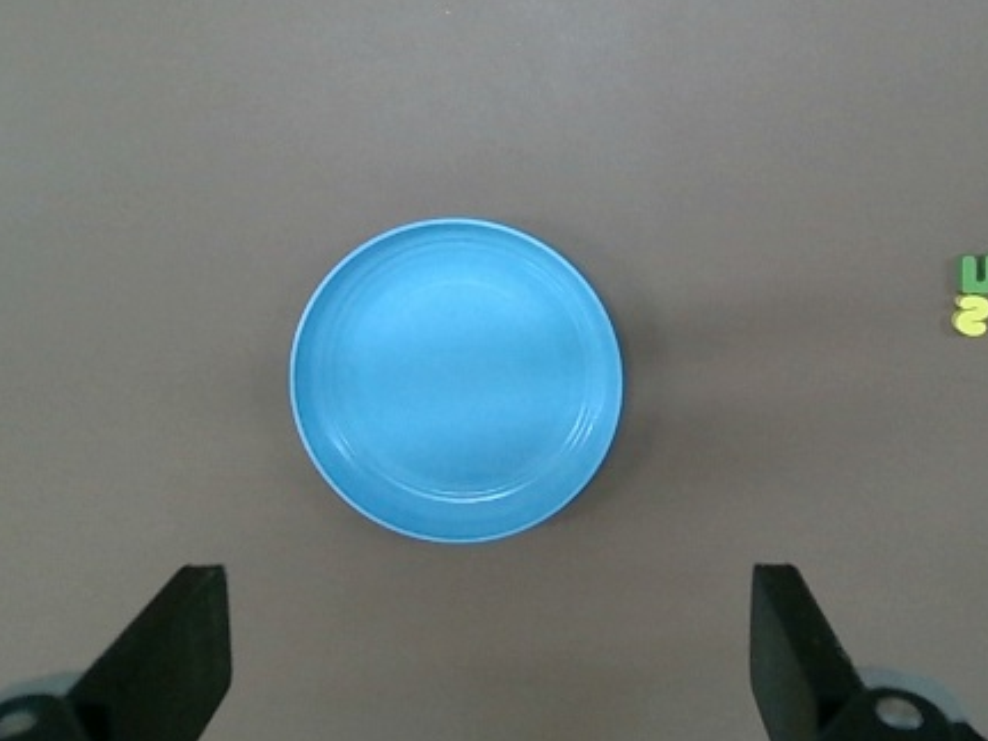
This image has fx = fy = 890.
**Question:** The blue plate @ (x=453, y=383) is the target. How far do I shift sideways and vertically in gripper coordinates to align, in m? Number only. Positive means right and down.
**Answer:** -0.049, 0.054

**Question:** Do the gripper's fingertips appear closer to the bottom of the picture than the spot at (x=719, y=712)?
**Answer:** no

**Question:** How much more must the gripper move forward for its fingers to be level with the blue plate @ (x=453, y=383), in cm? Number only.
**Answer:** 37.8

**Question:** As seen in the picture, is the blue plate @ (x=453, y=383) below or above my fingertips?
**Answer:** above

